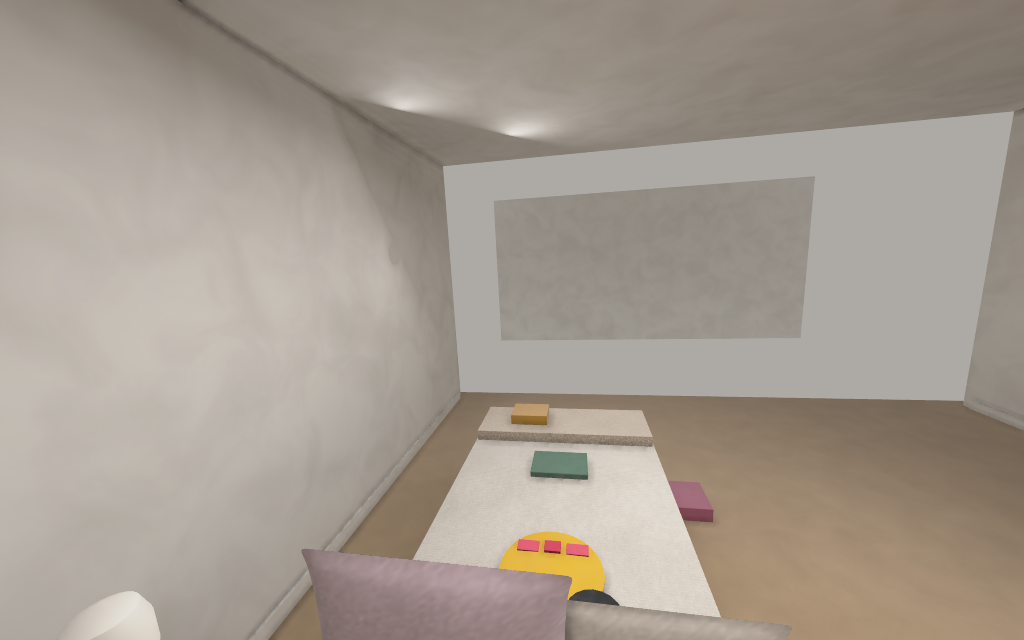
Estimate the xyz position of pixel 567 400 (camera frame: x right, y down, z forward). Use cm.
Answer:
(64.3, 93.2, 429.0)

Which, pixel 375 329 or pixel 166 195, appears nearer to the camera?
pixel 166 195

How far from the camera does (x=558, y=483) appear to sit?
177.2cm

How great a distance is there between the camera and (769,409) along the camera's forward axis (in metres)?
3.803

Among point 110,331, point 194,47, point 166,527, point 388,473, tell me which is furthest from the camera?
point 388,473

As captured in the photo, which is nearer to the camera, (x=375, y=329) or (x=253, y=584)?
(x=253, y=584)

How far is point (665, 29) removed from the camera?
5.700ft

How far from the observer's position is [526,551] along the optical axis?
135.6cm

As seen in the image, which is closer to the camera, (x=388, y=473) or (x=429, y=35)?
(x=429, y=35)

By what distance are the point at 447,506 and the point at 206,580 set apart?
95.5 centimetres

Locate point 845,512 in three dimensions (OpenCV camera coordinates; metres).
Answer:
(2.095, 1.209, 2.327)

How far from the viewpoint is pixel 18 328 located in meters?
0.981

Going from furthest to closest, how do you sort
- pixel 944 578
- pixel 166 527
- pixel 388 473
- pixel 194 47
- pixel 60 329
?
pixel 388 473 > pixel 944 578 > pixel 194 47 > pixel 166 527 > pixel 60 329

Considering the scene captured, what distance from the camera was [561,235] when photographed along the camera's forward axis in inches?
270.71

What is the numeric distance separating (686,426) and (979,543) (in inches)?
69.34

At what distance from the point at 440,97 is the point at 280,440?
2.186 m

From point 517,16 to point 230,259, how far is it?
1.609 metres

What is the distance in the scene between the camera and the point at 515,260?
7107mm

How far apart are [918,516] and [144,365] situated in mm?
4008

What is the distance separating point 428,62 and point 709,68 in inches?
62.88

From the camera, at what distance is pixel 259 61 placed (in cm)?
174.6

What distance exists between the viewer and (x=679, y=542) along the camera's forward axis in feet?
4.539

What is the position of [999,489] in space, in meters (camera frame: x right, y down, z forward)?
(3.242, 1.127, 2.464)
